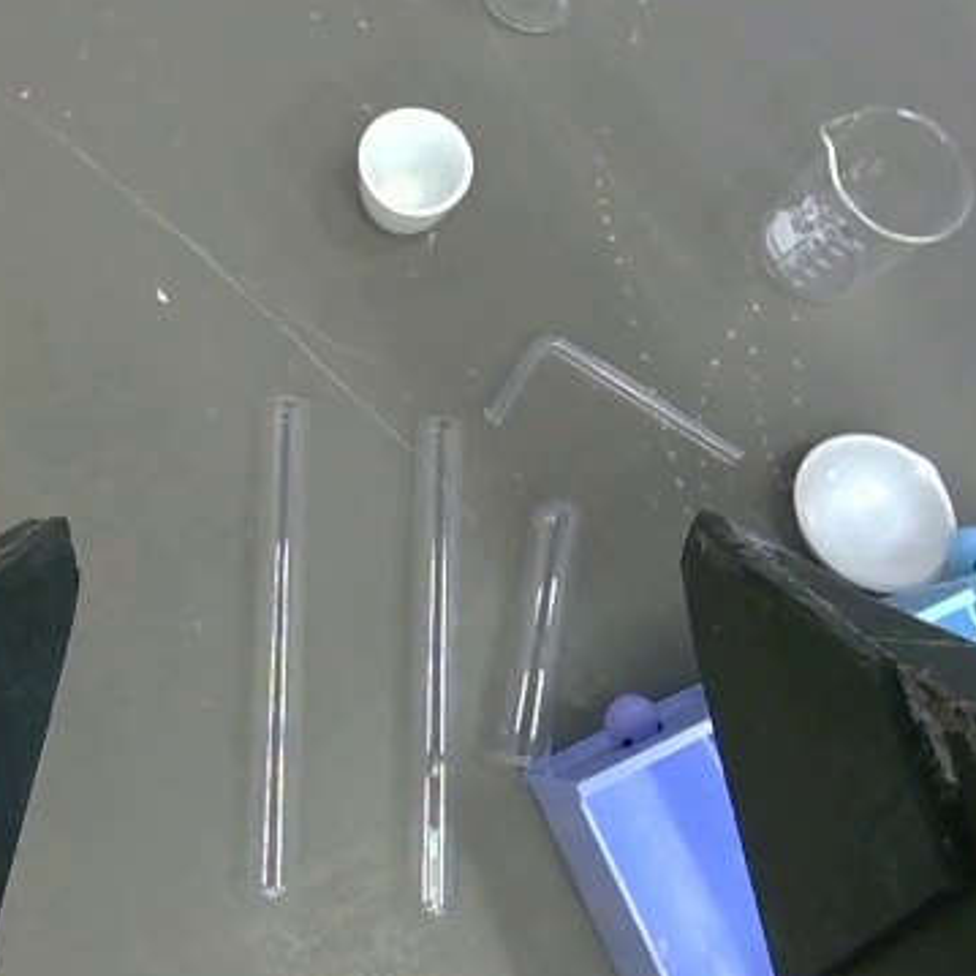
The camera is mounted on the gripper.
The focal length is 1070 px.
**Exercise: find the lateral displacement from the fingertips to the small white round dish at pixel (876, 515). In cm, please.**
19.8 centimeters to the right

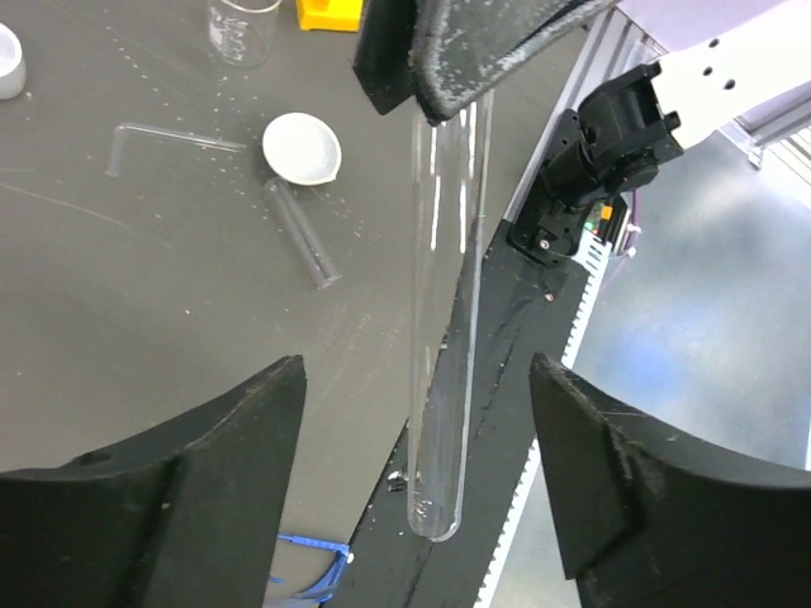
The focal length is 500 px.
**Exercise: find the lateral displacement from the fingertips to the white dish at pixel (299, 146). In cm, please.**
9.9 centimeters to the left

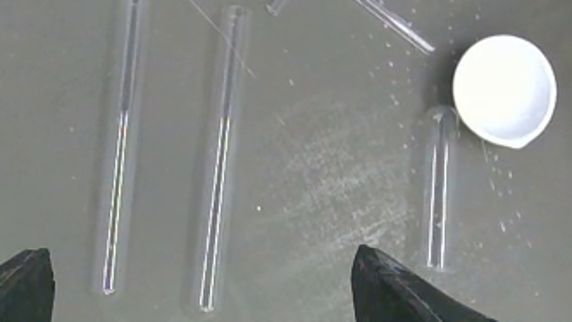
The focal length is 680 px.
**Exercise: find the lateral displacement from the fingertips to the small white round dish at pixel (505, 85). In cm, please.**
18.4 centimeters to the right

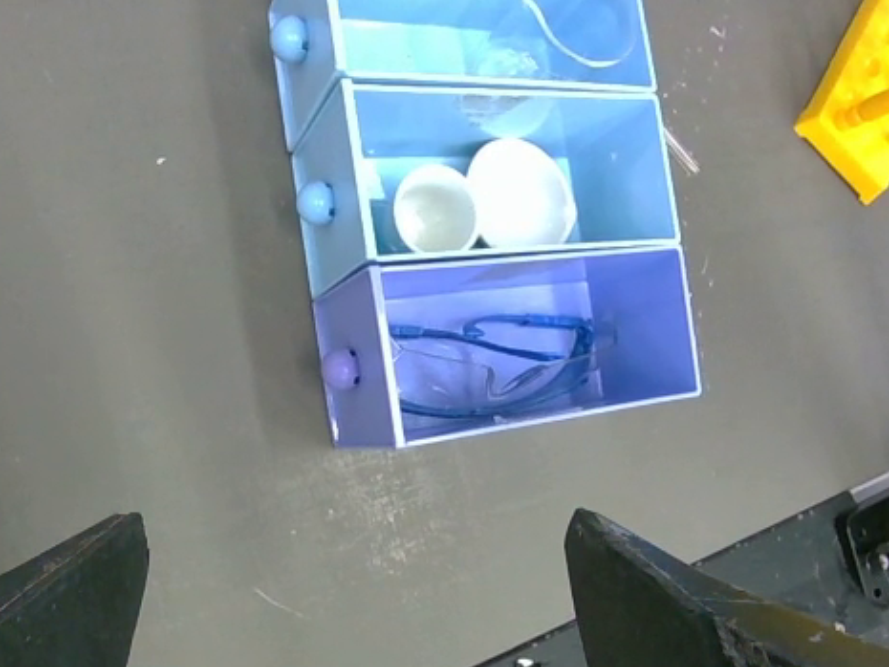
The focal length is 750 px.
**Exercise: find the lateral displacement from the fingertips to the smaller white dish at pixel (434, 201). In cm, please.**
3.8 centimeters to the right

